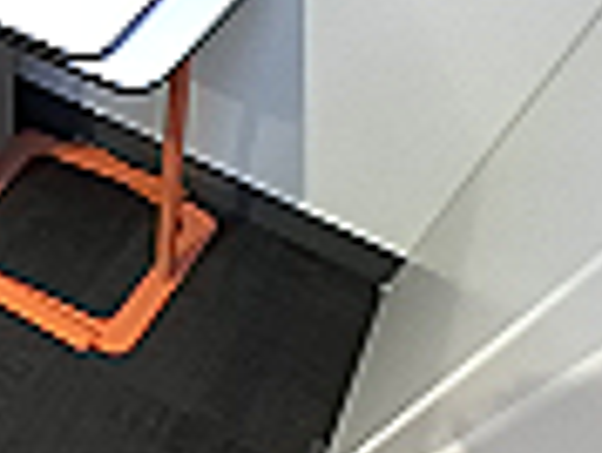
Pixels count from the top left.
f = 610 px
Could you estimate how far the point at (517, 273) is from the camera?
765 millimeters
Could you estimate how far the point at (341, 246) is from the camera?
1356 millimeters
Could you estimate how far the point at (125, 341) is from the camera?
1075 millimeters
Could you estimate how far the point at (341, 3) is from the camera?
1041 millimeters
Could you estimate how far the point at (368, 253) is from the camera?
1346 millimeters
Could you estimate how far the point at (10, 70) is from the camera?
1126 millimeters
